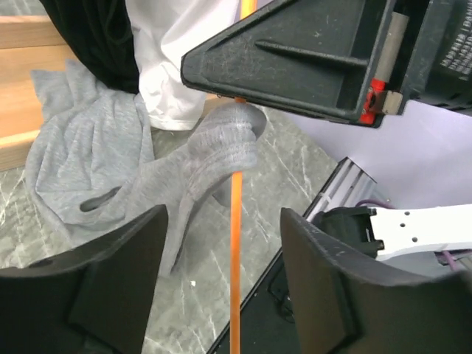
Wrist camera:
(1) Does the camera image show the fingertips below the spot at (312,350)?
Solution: No.
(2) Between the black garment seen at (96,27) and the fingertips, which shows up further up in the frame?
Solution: The black garment seen at (96,27).
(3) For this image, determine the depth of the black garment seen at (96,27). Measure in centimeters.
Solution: 35.0 cm.
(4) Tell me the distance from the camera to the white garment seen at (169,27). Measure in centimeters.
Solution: 34.9 cm.
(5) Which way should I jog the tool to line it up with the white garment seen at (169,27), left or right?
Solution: Left.
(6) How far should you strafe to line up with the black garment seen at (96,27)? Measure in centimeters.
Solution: Left 16.8 cm.
